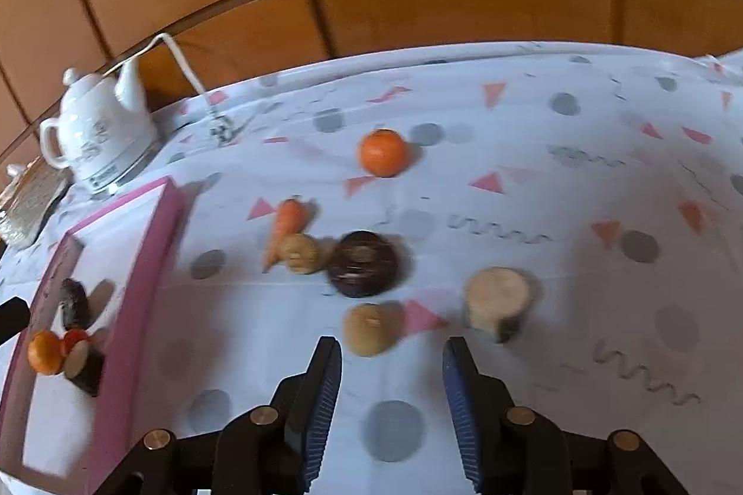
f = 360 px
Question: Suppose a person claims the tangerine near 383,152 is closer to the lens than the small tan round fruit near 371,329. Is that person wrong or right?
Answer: Wrong

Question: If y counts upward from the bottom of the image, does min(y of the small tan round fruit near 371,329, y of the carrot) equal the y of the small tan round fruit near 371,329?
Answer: Yes

